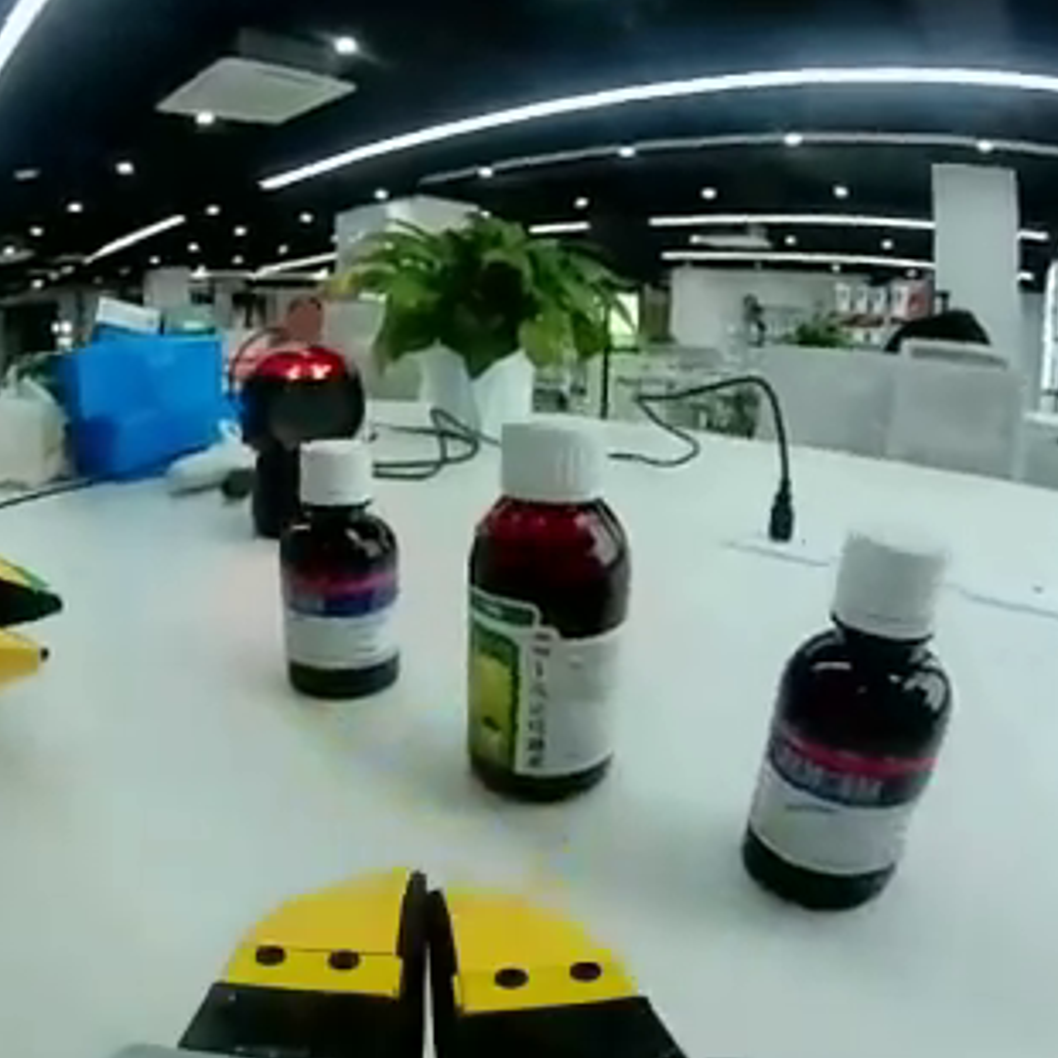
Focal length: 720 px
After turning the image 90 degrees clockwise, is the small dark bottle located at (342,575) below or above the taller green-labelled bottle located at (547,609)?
above
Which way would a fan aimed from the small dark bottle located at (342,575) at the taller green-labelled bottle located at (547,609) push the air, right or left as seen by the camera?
right
